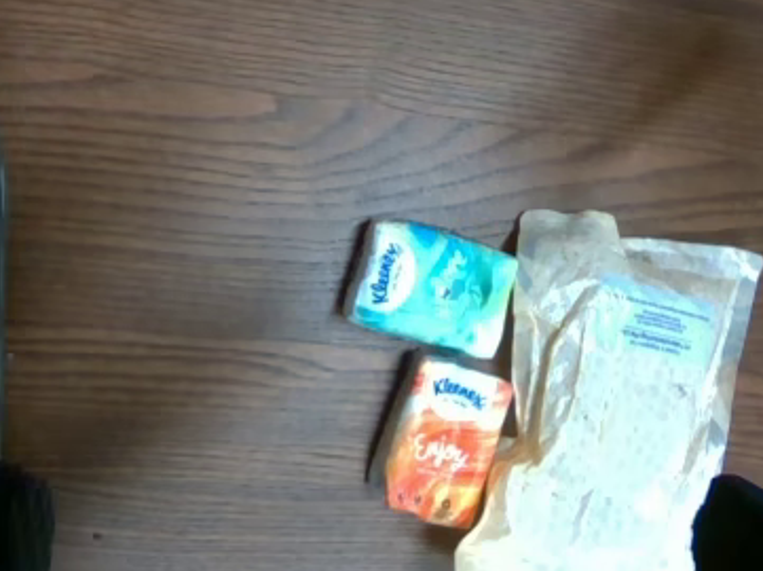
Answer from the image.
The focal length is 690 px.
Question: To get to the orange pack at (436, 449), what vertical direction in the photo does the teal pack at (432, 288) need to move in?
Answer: down

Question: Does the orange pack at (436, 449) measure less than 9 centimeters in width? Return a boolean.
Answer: true

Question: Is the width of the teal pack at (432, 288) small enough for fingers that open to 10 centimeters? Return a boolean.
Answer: true

